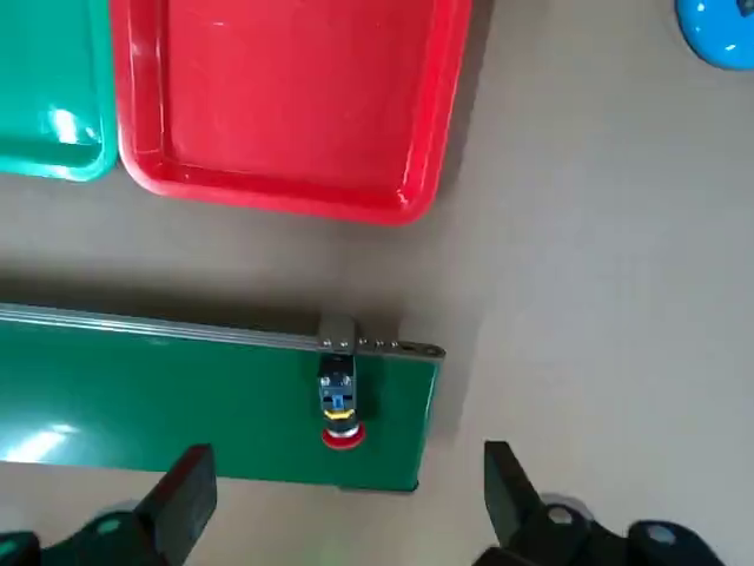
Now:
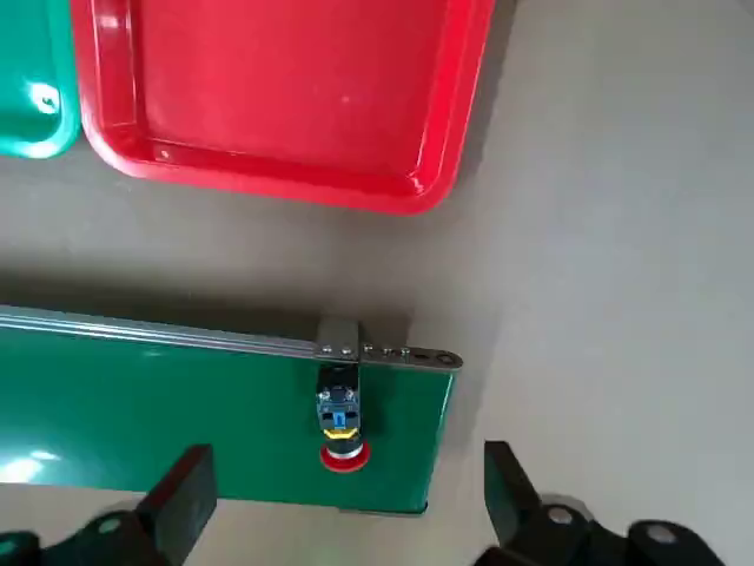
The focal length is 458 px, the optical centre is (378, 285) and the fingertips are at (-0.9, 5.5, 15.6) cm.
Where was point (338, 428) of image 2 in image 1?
[337, 409]
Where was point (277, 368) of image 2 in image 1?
[282, 358]
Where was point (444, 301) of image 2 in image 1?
[430, 300]
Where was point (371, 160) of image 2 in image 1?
[363, 179]
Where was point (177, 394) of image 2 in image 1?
[191, 382]
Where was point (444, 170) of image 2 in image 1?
[426, 187]
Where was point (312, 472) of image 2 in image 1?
[314, 451]
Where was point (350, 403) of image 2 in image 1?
[347, 387]
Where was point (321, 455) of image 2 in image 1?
[321, 434]
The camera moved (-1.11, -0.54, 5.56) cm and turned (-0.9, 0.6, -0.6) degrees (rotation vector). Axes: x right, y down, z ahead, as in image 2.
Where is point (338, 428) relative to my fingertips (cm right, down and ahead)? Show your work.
Same point in image 1: (337, 409)
Lens distortion: small
Corrected for the turn = (337, 409) rotated by (0.9, -0.6, 0.6) degrees = (331, 401)
Shift in y = 401 - 428 = -27 px
Pixels from centre = 401 - 285 = 116 px
Depth = (focal length * move down - pixels from centre * move ahead) / shift = (458 * (-0.54) - 116 * 5.56) / (-27) = (-247.32 - 644.96) / (-27) = -892.28 / (-27) = 33.0 cm
Right of the camera = (x - centre x) * depth / focal length = (338 - 378) * 33.0 / 458 = -2.9 cm
Down from the camera = (y - centre y) * depth / focal length = (428 - 285) * 33.0 / 458 = 10.3 cm
Offset = (right, down, depth) - fingertips = (-2.9, 10.3, 33.0) - (-0.9, 5.5, 15.6) = (-2.0, 4.8, 17.4) cm
Between the fingers? no
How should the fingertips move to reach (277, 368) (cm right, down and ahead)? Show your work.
Same point in image 1: (282, 358)
Lens distortion: small
Corrected for the turn = (282, 358) rotated by (0.9, -0.6, 0.6) degrees = (276, 350)
Shift in y = 350 - 368 = -18 px
Pixels from centre = 350 - 285 = 65 px
Depth = (focal length * move down - pixels from centre * move ahead) / shift = (458 * (-0.54) - 65 * 5.56) / (-18) = (-247.32 - 361.4) / (-18) = -608.72 / (-18) = 33.8 cm
Right of the camera = (x - centre x) * depth / focal length = (277 - 378) * 33.8 / 458 = -7.5 cm
Down from the camera = (y - centre y) * depth / focal length = (368 - 285) * 33.8 / 458 = 6.1 cm
Offset = (right, down, depth) - fingertips = (-7.5, 6.1, 33.8) - (-0.9, 5.5, 15.6) = (-6.6, 0.6, 18.2) cm
Between the fingers? no
